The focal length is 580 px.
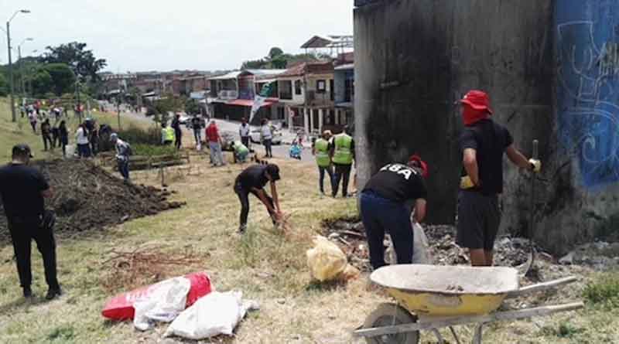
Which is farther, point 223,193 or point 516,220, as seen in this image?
point 223,193

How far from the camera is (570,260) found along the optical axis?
6312 mm

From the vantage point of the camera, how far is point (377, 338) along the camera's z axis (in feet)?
14.4

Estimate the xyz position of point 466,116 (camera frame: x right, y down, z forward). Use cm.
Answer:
(136, -48, 504)

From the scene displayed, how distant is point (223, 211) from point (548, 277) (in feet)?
23.4

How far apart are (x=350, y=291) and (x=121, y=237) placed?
5.51 meters

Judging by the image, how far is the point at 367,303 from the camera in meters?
5.62

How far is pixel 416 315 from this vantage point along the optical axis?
14.0 feet

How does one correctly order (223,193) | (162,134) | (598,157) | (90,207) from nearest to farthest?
(598,157), (90,207), (223,193), (162,134)

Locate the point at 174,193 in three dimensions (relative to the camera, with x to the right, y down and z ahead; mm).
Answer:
(-3473, 557, 14961)

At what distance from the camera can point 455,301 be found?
3797mm

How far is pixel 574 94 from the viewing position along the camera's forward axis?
6.27m

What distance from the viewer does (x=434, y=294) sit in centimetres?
382

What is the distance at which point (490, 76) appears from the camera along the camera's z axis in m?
6.89

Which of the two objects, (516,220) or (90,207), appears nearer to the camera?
(516,220)

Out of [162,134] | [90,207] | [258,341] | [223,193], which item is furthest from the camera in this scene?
[162,134]

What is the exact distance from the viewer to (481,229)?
522 centimetres

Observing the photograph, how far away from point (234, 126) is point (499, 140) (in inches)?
2235

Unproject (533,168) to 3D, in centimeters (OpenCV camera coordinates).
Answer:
(204, -3, 529)

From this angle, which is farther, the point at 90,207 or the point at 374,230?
the point at 90,207

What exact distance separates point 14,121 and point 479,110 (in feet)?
133

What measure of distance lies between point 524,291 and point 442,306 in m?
0.58

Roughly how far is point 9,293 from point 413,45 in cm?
593
